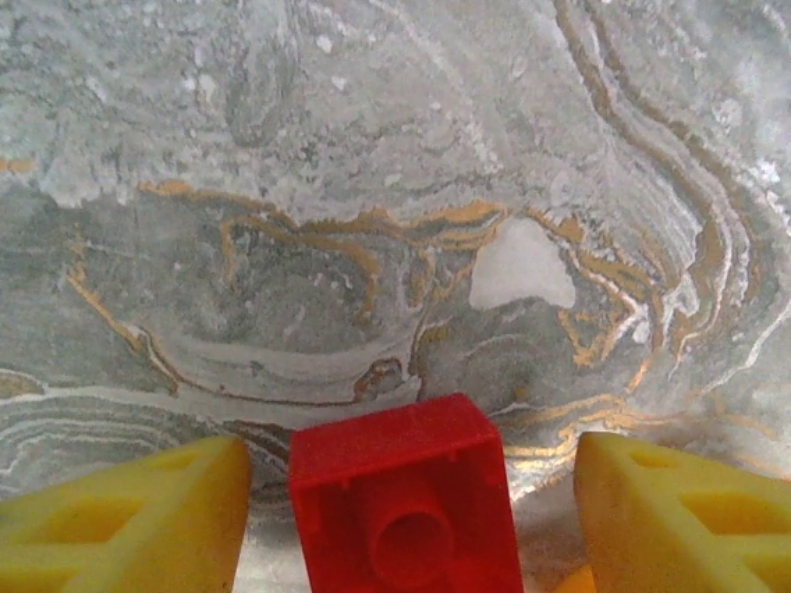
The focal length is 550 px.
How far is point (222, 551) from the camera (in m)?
0.081
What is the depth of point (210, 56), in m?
0.091
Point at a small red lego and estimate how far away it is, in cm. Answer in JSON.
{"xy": [403, 501], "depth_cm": 8.2}
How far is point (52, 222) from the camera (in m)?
0.088
